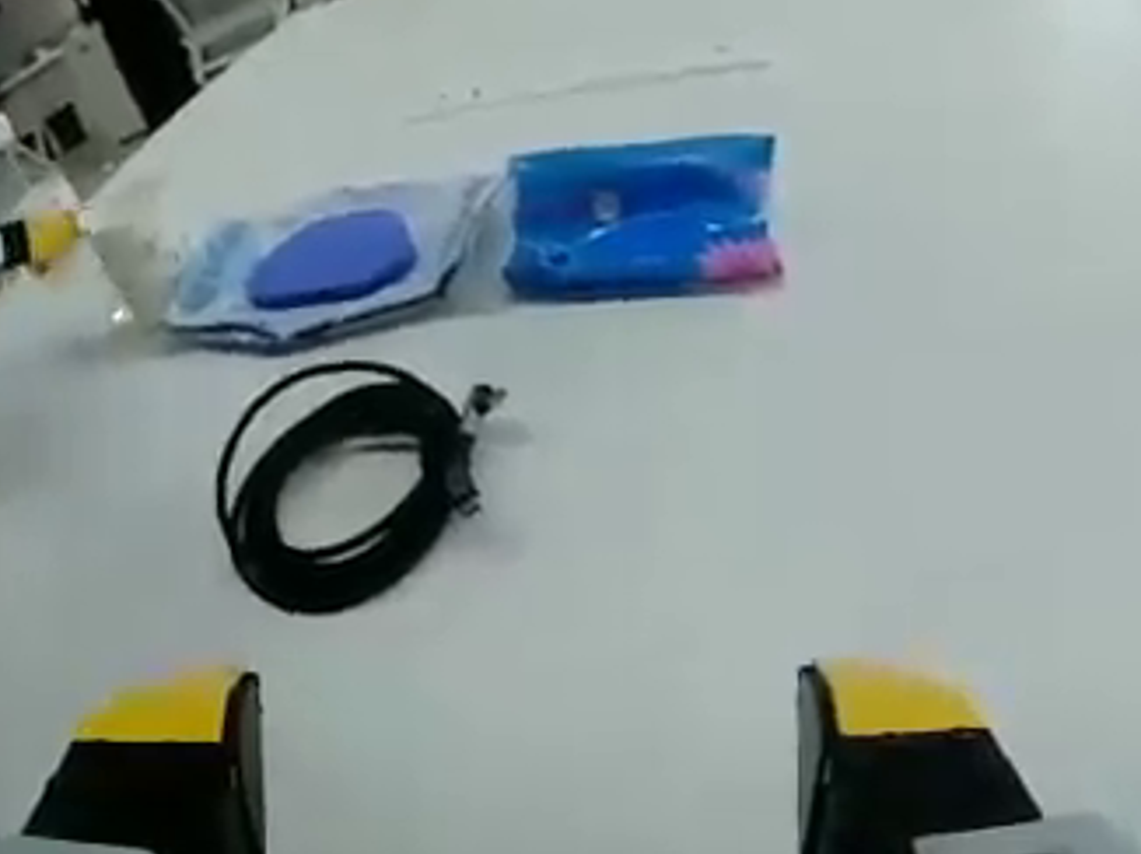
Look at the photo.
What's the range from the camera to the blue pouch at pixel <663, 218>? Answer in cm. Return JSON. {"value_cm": 33.8}
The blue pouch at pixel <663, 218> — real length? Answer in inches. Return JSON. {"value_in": 4.7}
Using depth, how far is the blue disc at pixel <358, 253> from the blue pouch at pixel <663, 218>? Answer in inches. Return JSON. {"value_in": 6.8}
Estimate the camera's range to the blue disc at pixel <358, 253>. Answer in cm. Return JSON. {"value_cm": 40.5}
